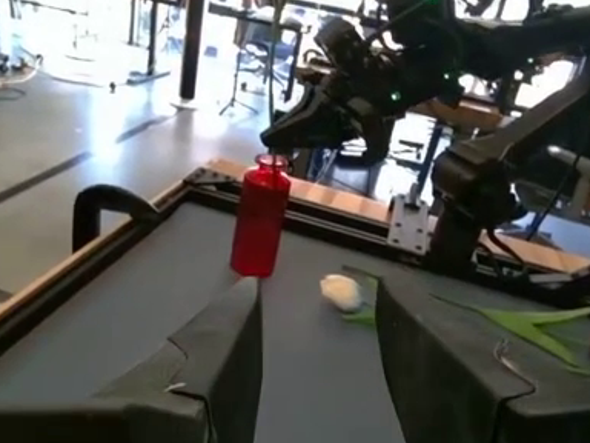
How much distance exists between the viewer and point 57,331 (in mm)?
425

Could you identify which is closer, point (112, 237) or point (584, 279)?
point (112, 237)

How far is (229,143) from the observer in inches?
134.14

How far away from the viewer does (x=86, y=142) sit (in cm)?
296.1

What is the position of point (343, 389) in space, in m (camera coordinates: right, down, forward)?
(0.041, 0.146, 0.436)

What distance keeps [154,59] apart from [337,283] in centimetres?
437.1

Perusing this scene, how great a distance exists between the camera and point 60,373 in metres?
0.388

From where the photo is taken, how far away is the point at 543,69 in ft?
1.833

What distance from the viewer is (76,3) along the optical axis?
4167mm

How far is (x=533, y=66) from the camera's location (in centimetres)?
55.2

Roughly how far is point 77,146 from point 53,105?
30.65 inches

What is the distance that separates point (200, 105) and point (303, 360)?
151.65 inches

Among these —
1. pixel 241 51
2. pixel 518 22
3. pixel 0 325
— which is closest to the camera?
pixel 0 325

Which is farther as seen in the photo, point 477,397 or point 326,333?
point 326,333

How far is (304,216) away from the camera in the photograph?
695mm

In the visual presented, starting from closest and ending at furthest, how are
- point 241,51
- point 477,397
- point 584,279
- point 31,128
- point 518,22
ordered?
point 477,397 < point 518,22 < point 584,279 < point 31,128 < point 241,51

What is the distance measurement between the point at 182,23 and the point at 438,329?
14.557 ft

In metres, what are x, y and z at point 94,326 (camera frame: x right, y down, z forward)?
(-0.181, 0.095, 0.440)

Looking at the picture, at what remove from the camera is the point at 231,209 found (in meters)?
0.687

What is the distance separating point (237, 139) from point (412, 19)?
10.309 ft

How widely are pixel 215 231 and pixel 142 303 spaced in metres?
0.175

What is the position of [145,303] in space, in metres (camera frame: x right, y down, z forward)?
(-0.147, 0.080, 0.482)

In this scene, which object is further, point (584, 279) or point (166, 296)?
point (584, 279)
